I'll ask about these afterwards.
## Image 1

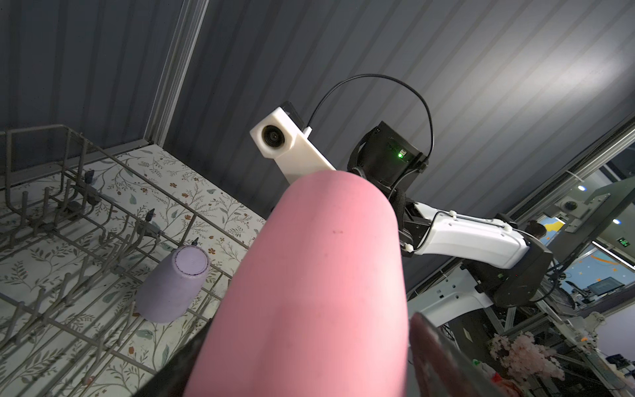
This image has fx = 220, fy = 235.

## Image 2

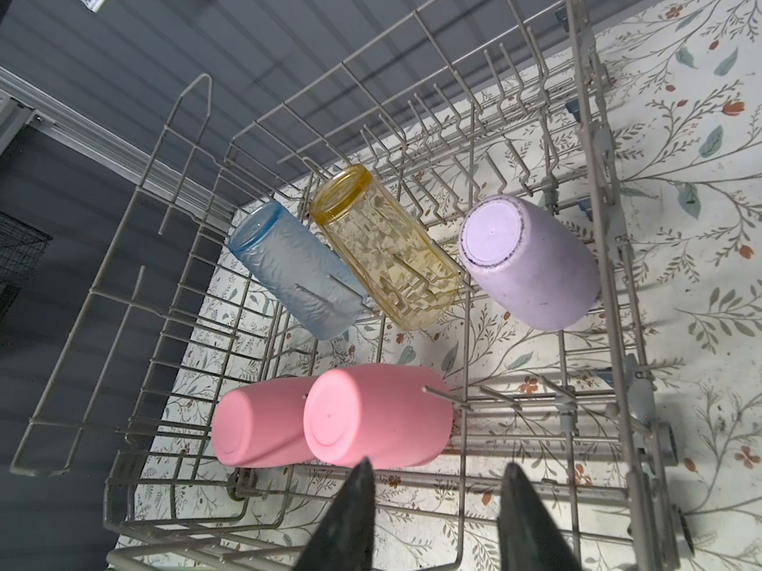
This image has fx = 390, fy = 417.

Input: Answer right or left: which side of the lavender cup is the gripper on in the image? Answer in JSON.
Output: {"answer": "left"}
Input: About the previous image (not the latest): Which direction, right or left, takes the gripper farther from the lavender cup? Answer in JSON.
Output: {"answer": "right"}
